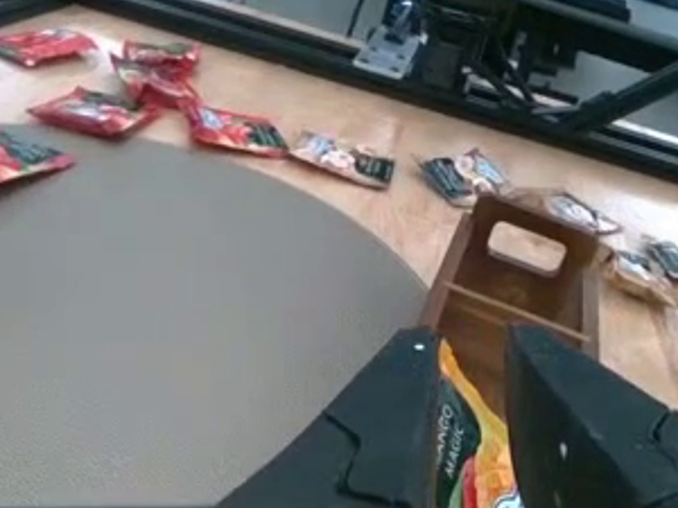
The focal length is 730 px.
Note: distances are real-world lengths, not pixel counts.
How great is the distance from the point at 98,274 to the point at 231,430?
0.12 meters

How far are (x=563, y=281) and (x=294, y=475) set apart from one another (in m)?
0.33

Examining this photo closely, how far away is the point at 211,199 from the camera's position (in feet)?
1.48

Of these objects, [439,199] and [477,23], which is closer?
[439,199]

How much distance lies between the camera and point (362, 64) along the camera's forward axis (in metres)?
0.71

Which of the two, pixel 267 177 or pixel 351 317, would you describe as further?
pixel 267 177

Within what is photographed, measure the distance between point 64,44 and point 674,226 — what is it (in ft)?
1.71

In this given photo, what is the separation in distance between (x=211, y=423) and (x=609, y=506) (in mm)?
250

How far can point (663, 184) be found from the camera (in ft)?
2.19

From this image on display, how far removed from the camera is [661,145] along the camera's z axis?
0.72m

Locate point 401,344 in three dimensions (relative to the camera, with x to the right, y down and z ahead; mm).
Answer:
(8, 12, 98)

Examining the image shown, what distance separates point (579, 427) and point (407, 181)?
18.72 inches

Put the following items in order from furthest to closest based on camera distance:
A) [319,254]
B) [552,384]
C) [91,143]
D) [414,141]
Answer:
[414,141] → [91,143] → [319,254] → [552,384]

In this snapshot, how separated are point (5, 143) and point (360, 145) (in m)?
0.26

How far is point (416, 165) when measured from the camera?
569mm

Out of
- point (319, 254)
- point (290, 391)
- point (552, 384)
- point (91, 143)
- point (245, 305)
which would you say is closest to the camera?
point (552, 384)

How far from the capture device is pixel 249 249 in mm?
413

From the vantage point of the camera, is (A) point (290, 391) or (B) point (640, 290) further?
(B) point (640, 290)

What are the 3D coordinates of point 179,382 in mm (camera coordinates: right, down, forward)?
(-65, 53, 314)

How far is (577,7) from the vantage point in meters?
1.06

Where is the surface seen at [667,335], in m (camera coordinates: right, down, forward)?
(0.200, 0.049, 0.431)

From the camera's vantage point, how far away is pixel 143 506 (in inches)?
10.26

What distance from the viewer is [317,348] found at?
352 millimetres
